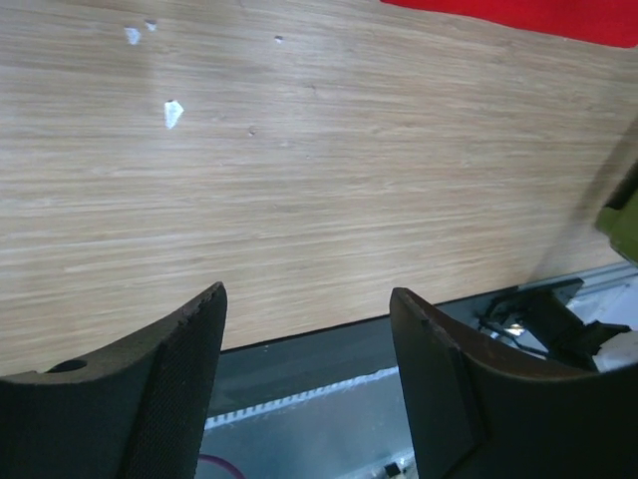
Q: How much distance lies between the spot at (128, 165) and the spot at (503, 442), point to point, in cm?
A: 22.4
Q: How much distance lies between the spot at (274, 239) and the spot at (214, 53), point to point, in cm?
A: 14.0
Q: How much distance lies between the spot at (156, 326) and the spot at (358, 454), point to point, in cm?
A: 69.1
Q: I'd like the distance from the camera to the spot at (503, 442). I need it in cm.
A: 6.4
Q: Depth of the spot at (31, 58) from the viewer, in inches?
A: 6.9
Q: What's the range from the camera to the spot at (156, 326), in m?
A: 0.100
